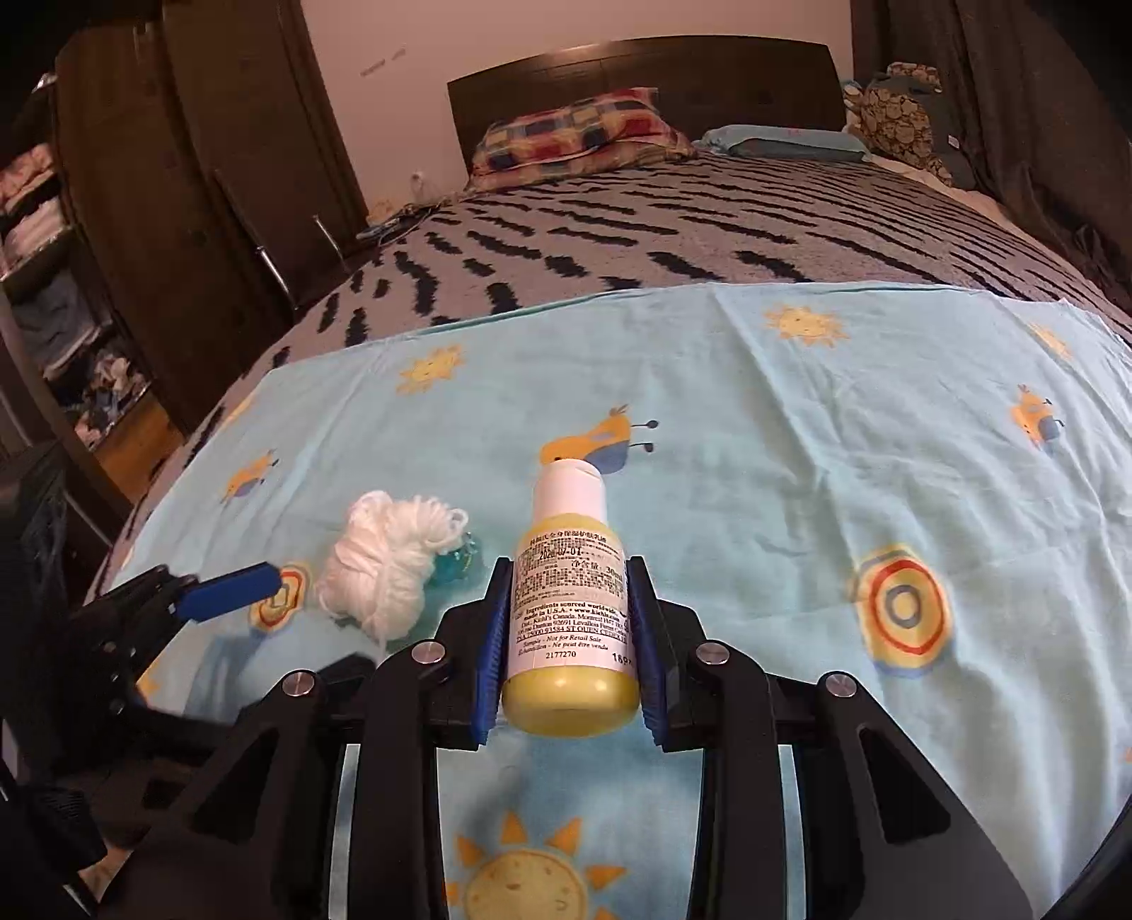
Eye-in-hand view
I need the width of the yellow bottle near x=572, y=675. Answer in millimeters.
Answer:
27
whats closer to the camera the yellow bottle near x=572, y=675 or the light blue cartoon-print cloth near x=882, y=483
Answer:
yellow bottle
